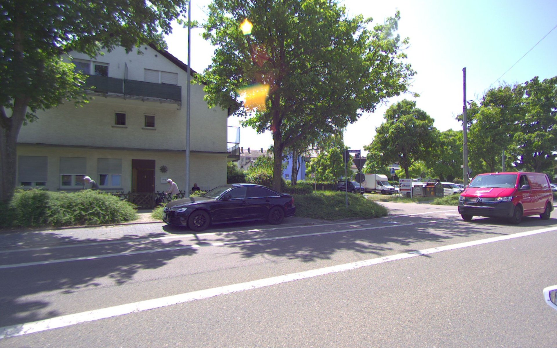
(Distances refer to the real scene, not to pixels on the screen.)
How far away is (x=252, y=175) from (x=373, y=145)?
1611 cm

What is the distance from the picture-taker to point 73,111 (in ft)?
52.9

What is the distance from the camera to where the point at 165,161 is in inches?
709

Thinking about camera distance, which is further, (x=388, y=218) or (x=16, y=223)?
(x=388, y=218)

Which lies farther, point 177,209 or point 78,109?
point 78,109

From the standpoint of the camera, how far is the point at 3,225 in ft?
27.7

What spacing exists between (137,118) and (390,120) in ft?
73.7

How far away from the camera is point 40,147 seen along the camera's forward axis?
51.0ft

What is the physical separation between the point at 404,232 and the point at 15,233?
35.4ft

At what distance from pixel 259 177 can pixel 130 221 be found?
8677mm

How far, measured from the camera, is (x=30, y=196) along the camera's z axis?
930 cm

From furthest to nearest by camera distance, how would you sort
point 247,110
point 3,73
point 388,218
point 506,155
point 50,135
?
point 506,155
point 50,135
point 247,110
point 388,218
point 3,73

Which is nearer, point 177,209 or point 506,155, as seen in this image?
point 177,209

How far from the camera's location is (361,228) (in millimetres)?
9100

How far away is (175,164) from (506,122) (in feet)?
85.7

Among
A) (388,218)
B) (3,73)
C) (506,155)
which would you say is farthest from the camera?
(506,155)

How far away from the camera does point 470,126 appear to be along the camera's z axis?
23609 mm

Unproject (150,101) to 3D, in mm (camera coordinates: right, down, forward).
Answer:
(-7807, -4289, 17130)

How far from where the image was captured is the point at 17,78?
8.41 metres

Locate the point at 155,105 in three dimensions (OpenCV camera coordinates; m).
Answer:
(-7.82, -4.23, 17.78)

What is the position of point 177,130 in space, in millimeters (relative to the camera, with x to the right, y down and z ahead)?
(-6628, -2807, 18270)

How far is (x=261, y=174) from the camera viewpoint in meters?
17.7

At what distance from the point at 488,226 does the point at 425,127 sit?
68.4 feet
